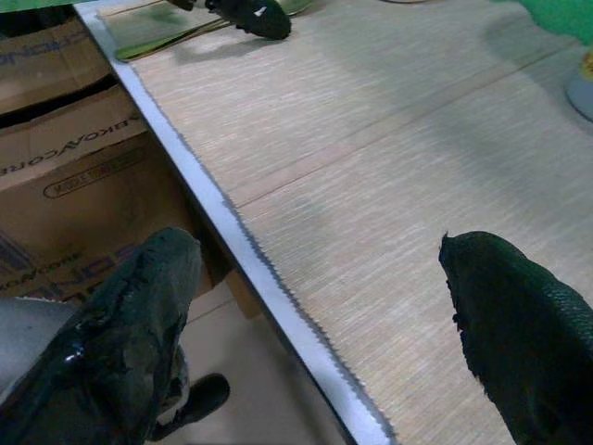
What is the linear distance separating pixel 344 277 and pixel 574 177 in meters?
0.158

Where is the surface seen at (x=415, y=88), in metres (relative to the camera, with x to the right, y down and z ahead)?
(0.086, -0.093, 0.269)

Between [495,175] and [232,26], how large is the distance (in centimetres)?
23.3

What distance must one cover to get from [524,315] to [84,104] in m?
0.588

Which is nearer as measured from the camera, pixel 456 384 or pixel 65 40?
pixel 456 384

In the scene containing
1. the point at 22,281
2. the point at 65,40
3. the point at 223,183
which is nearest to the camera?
the point at 223,183

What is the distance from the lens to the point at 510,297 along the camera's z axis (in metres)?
0.070

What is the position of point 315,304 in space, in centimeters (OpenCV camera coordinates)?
(0.9, 4.1, 17.6)

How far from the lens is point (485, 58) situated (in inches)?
11.52

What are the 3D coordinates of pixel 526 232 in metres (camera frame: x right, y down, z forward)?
(0.124, 0.008, 0.200)

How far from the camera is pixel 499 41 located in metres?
0.307

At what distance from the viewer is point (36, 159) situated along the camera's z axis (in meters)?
0.451

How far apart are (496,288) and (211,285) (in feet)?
2.712

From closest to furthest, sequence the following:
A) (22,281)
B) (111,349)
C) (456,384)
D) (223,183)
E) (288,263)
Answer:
(111,349)
(456,384)
(288,263)
(223,183)
(22,281)

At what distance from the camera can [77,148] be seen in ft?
1.505

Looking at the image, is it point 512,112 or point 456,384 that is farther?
point 512,112

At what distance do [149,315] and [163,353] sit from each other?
0.011 m

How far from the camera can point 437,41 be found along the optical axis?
305mm

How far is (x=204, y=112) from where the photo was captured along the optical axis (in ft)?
0.821

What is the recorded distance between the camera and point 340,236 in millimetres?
196

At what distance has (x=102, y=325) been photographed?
6.0 centimetres

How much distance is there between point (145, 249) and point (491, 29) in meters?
0.353
